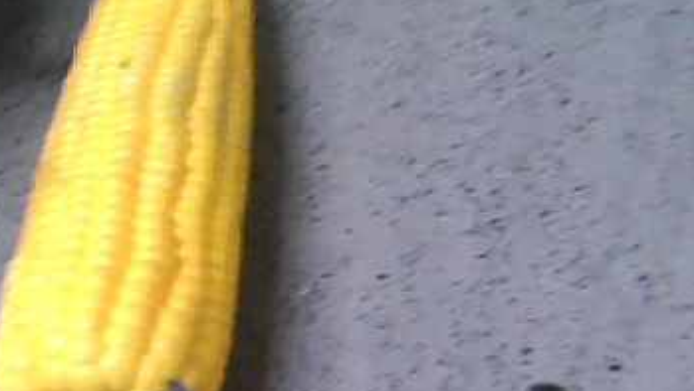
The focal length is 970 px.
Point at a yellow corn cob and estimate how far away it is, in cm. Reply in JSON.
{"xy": [121, 276], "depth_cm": 19.7}
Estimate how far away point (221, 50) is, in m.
0.246
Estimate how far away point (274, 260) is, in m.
0.253
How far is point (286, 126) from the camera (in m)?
0.279
